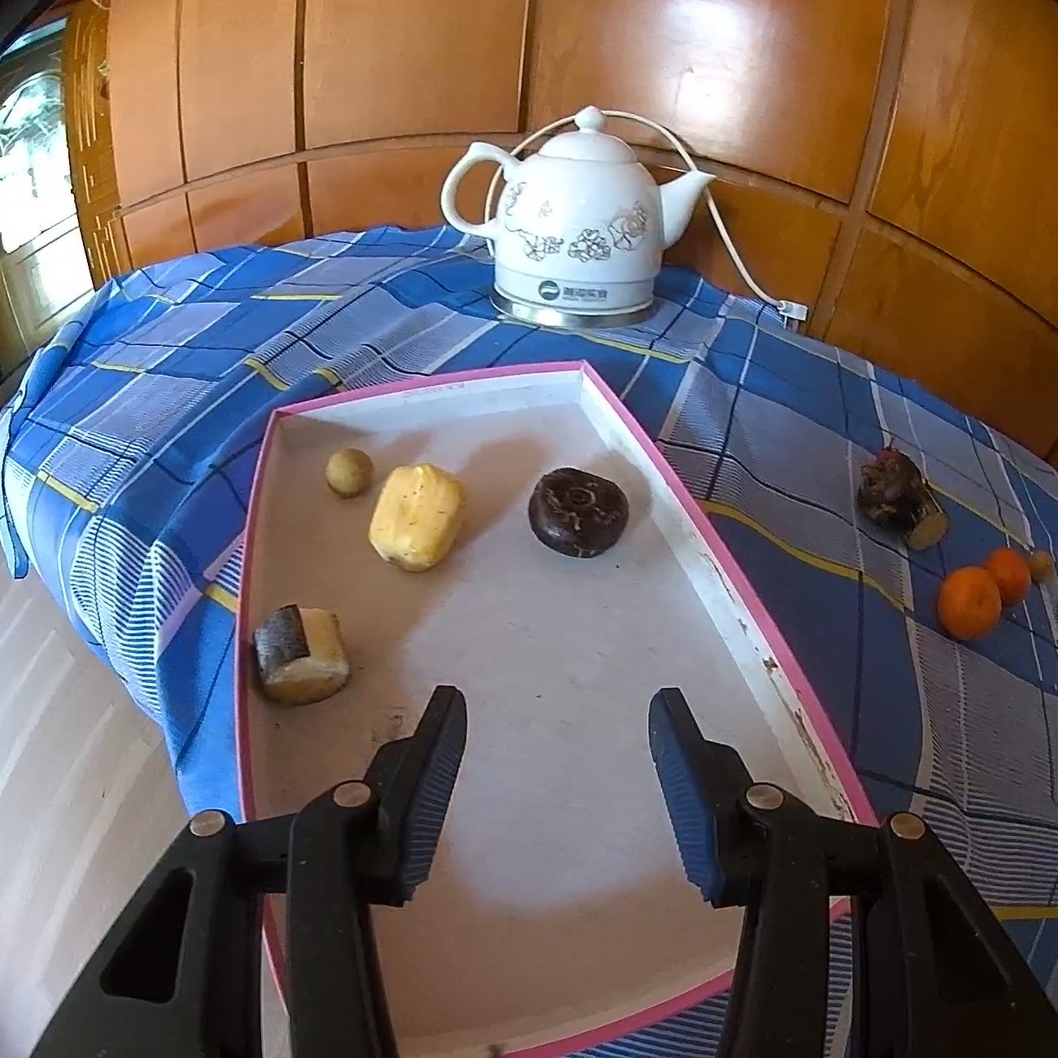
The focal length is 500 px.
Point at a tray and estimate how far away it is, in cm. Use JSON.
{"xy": [755, 644], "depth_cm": 17.8}
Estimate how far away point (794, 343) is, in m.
0.430
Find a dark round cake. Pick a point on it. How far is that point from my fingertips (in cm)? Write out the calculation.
Where the fingertips would meet: pixel (554, 697), depth ≈ 13.1 cm
Dark round cake: pixel (578, 511), depth ≈ 20.6 cm
Forward = object depth - fingertip depth = 20.6 - 13.1 = 7.5 cm
Right of the fingertips ≈ 1.0 cm
Down from the fingertips ≈ -5.8 cm
Total distance = √(forward² + right² + down²) = √(7.5² + 1.0² + (-5.8)²) = 9.5 cm
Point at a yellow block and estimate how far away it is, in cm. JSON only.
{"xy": [417, 518], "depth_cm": 19.8}
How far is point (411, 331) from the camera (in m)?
0.354
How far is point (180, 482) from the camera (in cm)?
24.1
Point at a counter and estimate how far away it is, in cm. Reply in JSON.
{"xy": [413, 318], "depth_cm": 36.8}
